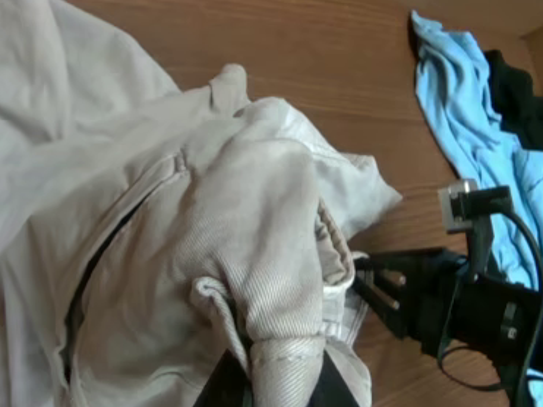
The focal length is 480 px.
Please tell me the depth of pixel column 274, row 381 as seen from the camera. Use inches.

2.9 inches

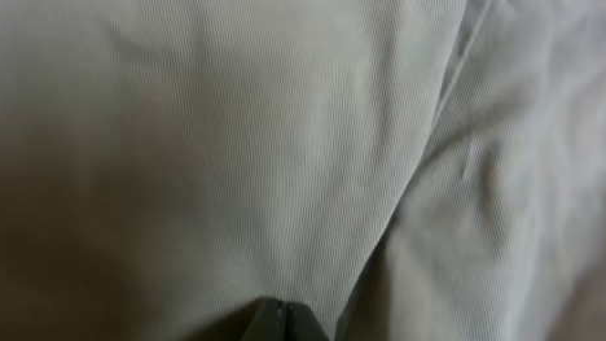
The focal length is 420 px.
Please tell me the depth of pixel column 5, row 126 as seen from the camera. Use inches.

3.1 inches

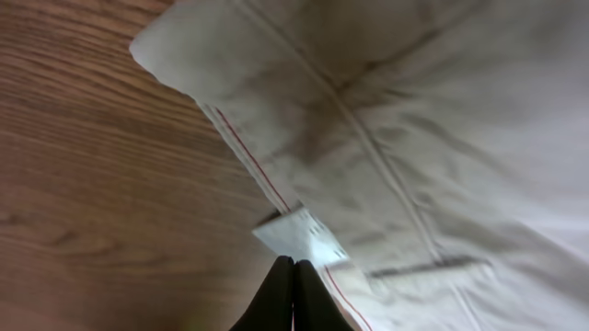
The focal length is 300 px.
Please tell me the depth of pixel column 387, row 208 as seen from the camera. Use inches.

5.4 inches

